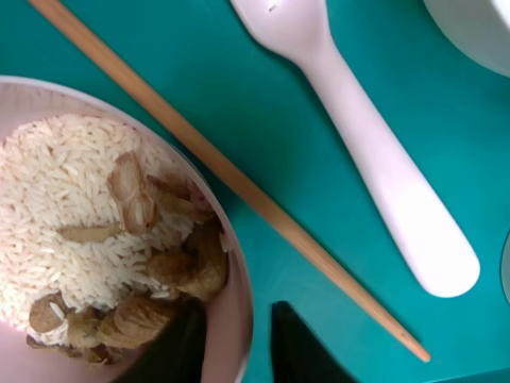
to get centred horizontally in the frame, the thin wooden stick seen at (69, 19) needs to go right.
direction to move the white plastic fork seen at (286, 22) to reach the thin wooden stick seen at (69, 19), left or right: left
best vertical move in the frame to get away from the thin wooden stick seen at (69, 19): down
